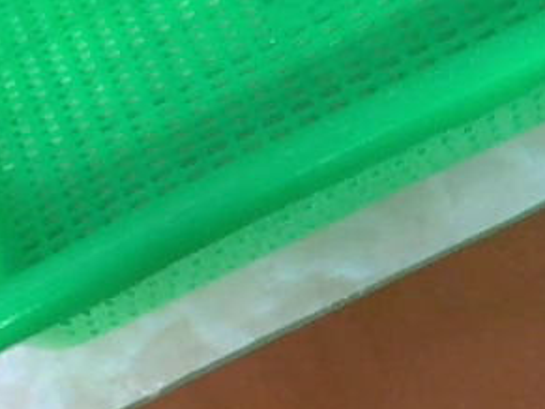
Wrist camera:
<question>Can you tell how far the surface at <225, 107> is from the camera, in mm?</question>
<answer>Maybe 297 mm.</answer>
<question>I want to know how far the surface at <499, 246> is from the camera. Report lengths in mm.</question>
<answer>Roughly 252 mm from the viewpoint.</answer>
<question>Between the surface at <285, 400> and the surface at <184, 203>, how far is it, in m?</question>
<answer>It's about 0.097 m.</answer>
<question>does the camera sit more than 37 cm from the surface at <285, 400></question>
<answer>No.</answer>
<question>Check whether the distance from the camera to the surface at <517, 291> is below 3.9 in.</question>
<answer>No.</answer>
